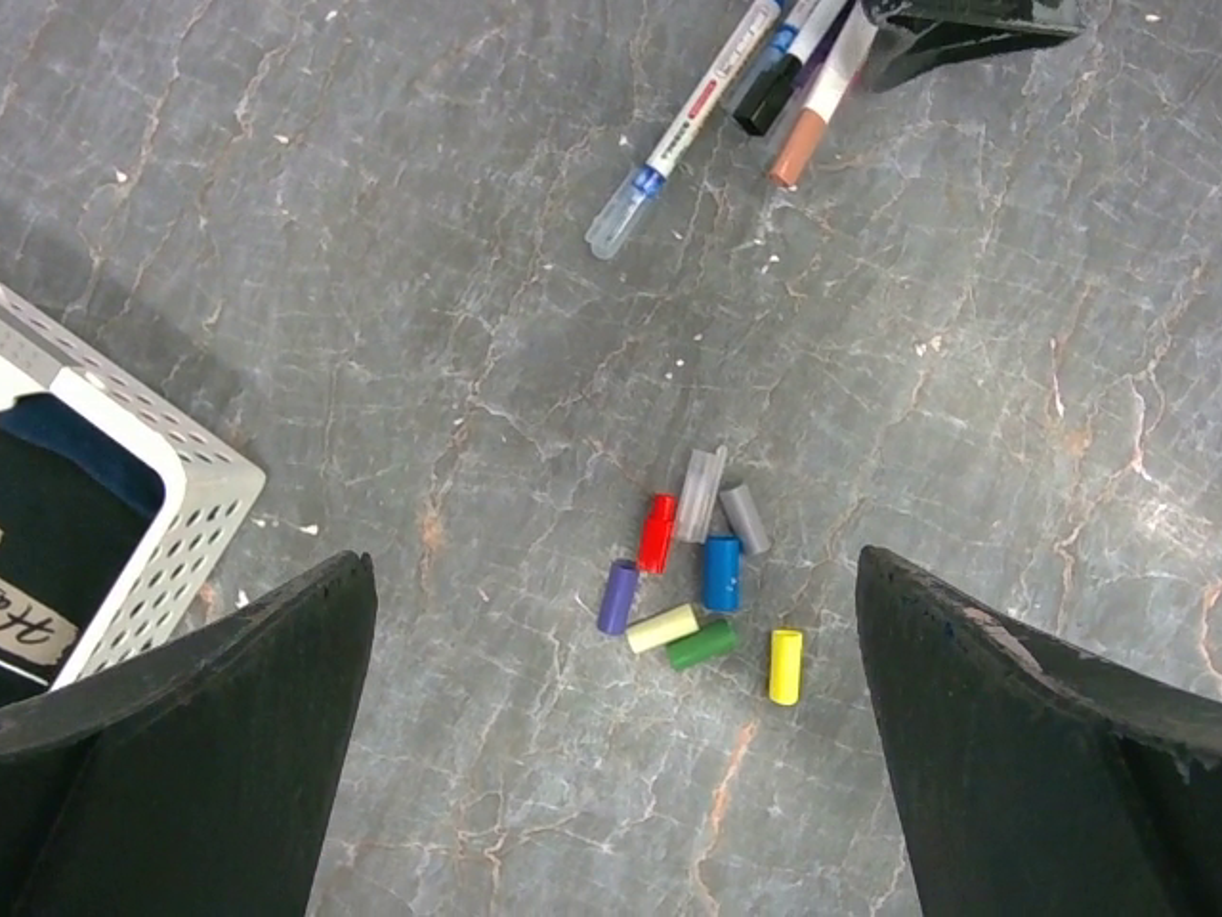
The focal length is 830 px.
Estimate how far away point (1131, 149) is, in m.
0.347
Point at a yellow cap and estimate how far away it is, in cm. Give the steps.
Location: (785, 639)
Opposite edges: (783, 704), (788, 629)
Size in pixels = √((788 - 783)² + (704 - 629)²) = 75 px
Physical size ≈ 3.2 cm
Distance from the camera = focal length · physical size / size in pixels = 830 · 3.2 / 75 = 35.4 cm
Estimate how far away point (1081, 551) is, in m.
0.354
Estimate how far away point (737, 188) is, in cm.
35.9
